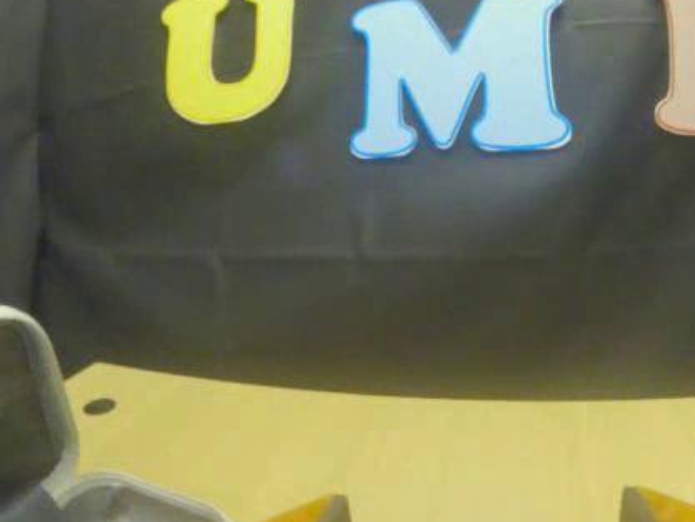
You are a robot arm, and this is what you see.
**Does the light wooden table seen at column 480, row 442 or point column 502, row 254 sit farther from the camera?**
Point column 502, row 254.

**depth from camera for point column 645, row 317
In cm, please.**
71.7 centimetres.

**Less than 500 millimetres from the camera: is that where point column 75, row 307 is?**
No.

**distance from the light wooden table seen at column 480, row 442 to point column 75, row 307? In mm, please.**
998 millimetres.

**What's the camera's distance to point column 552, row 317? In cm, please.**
77.4 centimetres.

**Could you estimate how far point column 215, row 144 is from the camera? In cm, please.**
96.1 centimetres.

